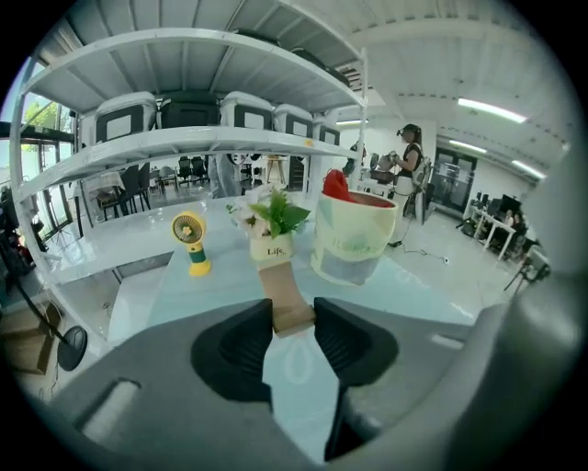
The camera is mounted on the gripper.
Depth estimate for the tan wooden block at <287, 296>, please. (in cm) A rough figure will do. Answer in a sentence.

The camera is separated from the tan wooden block at <287, 296> by 10 cm.

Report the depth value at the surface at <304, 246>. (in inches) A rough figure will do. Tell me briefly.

The depth of the surface at <304, 246> is 17 in.

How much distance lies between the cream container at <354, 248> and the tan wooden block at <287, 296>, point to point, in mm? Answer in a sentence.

The distance from the cream container at <354, 248> to the tan wooden block at <287, 296> is 192 mm.

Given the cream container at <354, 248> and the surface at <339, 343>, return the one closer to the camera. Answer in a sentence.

In this photo, of the cream container at <354, 248> and the surface at <339, 343>, the one closer to the camera is the surface at <339, 343>.

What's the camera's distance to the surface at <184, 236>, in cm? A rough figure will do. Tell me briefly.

The surface at <184, 236> is at a depth of 27 cm.

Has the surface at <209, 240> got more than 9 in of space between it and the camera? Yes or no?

yes

